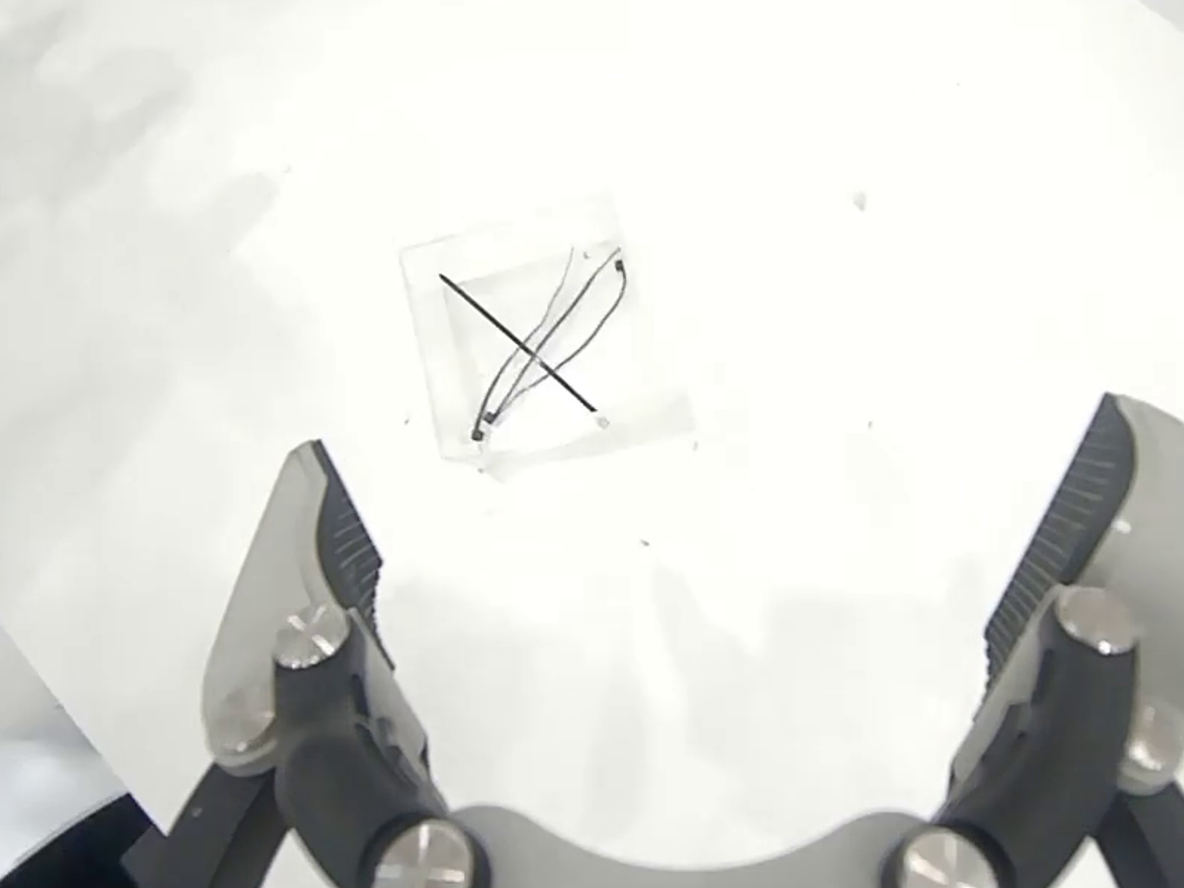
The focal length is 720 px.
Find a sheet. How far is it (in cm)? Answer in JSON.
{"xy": [641, 429], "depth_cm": 31.0}
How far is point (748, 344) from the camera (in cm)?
31.5
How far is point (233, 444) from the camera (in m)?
0.316
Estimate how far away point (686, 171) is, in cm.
33.3
